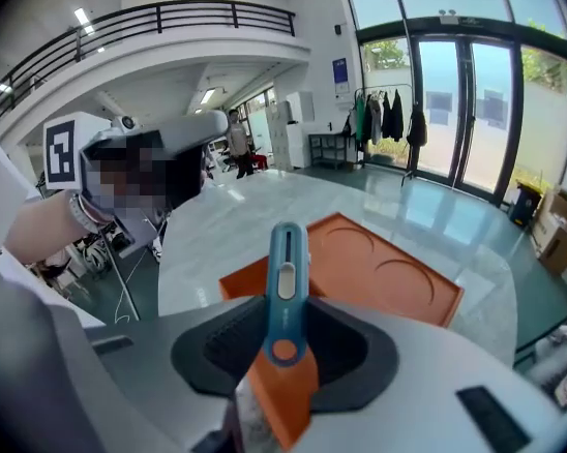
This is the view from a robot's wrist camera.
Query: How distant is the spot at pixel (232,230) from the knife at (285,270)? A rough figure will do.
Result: Approximately 38 cm.
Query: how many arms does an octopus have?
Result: an octopus has eight arms.
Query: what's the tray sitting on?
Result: a shiny, pale tabletop
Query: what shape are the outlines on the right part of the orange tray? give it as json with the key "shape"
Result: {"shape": "round"}
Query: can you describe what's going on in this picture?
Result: a gripper with black fingers is holding a blue utility knife over an orange tray on a shiny pale table. another gripper device with a square black and white marker is on the left, with someone's arm near it. behind that there's a big bright room with glass doors, a rack of clothes and a person standing in the background.
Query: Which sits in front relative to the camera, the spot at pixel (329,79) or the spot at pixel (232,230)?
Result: The spot at pixel (232,230).
